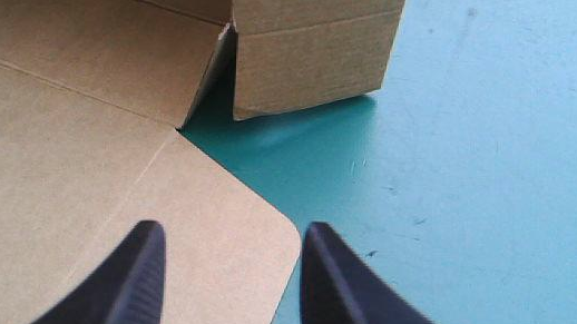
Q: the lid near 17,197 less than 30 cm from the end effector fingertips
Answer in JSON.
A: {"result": true}
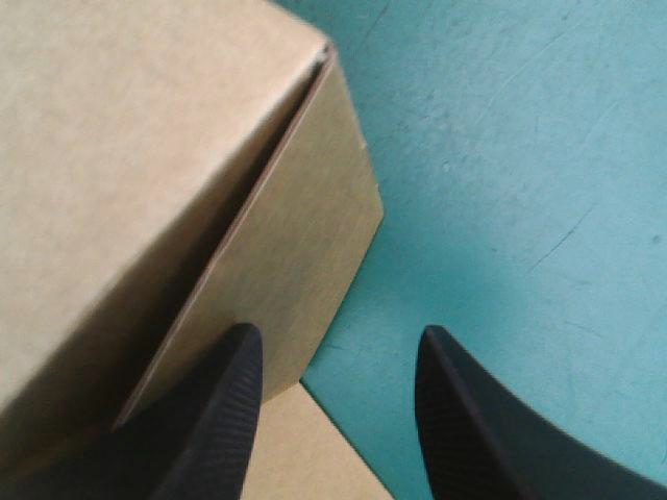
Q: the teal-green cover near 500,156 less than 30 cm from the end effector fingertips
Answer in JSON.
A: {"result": true}
